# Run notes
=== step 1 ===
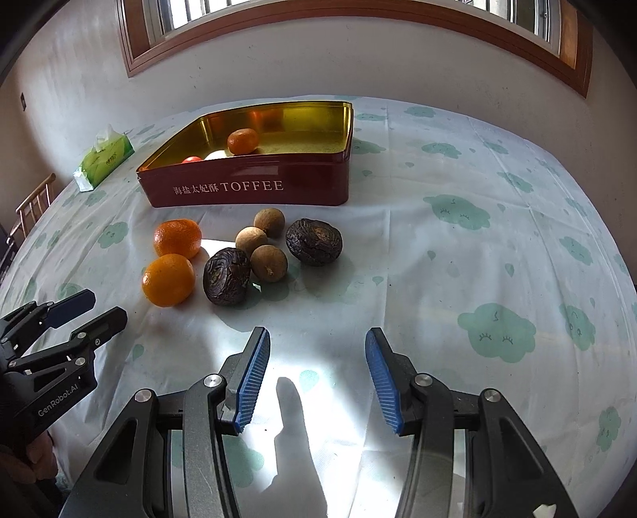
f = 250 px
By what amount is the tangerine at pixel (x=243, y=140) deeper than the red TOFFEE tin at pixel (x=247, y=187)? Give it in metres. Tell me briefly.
Just about 0.061 metres.
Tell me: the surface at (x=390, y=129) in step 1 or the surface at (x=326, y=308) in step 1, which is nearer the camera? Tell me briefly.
Pretty sure it's the surface at (x=326, y=308) in step 1.
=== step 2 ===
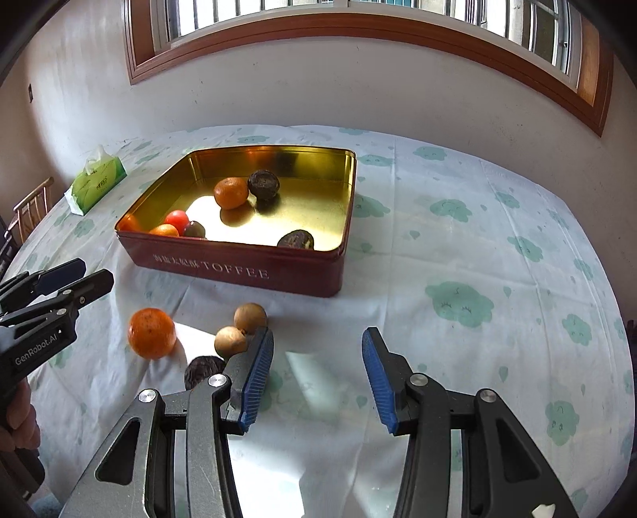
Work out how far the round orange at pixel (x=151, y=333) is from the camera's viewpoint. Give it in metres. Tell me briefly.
Roughly 0.140 metres.
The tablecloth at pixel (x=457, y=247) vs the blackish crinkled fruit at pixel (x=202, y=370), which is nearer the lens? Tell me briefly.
the blackish crinkled fruit
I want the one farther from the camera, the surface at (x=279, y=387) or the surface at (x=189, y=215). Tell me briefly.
The surface at (x=189, y=215) is further away.
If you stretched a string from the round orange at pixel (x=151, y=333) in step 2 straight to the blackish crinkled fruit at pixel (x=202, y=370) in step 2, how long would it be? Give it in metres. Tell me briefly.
Approximately 0.050 metres.
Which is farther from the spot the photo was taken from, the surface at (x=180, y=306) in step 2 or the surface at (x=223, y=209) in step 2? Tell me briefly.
the surface at (x=223, y=209) in step 2
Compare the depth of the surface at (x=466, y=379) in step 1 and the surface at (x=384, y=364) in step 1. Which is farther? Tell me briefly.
the surface at (x=466, y=379) in step 1
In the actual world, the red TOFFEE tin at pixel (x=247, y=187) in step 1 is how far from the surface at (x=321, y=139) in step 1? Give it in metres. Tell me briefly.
Estimated: 0.156 metres.
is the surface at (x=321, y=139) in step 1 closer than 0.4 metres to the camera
Yes
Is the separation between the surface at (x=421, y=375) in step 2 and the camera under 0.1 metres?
Yes
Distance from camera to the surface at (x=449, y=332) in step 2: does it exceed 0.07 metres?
Yes
